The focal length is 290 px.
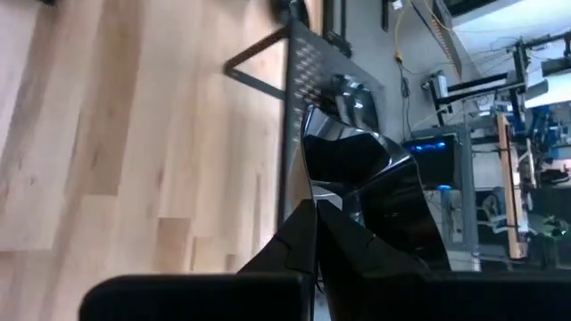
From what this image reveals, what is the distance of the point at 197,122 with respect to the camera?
36.3 centimetres

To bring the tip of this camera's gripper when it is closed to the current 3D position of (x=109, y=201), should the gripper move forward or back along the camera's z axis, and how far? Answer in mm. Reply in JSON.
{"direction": "forward", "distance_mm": 174}

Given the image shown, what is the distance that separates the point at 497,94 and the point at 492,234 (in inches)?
64.37

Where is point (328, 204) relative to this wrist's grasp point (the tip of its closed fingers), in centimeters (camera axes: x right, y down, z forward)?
(0.2, -0.3, -0.9)

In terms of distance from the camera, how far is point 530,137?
254.9 centimetres

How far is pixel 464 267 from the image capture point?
3618 mm

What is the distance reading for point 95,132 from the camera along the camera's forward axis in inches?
11.06

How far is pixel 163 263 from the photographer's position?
31.4cm

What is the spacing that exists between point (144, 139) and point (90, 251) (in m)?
0.120

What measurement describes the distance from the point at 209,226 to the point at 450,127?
114.14 inches

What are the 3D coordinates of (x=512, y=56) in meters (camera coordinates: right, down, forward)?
(2.396, -1.127, 3.115)

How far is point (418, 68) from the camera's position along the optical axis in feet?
11.052

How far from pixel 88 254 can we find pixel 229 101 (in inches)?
9.45

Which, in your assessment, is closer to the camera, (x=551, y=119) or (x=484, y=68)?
(x=551, y=119)

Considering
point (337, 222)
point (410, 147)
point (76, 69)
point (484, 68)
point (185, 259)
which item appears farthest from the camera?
point (484, 68)

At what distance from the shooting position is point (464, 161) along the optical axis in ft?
8.284

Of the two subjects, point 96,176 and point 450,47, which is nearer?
point 96,176

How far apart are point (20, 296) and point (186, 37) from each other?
1.006ft

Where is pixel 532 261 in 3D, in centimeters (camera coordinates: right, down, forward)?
(207.8, 87.4, 248.2)

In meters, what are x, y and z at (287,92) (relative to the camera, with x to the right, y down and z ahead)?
(-0.003, -0.069, 0.294)

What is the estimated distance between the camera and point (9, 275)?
0.748 ft

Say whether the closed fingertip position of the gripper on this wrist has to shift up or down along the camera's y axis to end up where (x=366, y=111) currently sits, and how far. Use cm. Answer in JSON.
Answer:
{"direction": "up", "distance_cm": 7.8}

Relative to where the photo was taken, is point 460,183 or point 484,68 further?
point 484,68

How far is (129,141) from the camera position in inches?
11.91

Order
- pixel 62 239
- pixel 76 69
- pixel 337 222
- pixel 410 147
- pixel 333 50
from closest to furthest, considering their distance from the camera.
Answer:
pixel 337 222, pixel 62 239, pixel 76 69, pixel 333 50, pixel 410 147

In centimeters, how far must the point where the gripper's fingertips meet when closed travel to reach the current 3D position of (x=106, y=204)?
25.8

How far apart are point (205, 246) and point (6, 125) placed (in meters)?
0.220
